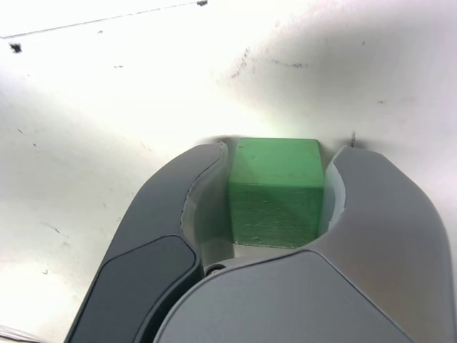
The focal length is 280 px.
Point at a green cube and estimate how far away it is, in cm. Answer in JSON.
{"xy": [275, 193], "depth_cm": 11.3}
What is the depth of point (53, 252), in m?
0.24
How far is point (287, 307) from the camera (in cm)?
5.2
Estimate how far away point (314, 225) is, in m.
0.12
